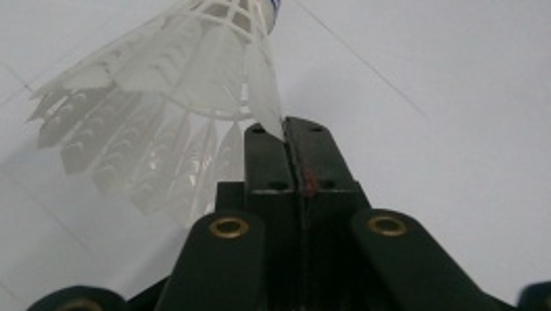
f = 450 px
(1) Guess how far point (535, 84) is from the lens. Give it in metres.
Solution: 0.242 m
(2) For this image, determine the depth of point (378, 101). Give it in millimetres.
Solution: 220 mm
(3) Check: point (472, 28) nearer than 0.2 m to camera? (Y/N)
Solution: N
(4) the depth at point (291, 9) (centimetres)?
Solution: 22.7 cm
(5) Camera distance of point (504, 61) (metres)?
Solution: 0.243 m
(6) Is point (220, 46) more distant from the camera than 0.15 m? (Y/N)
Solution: N
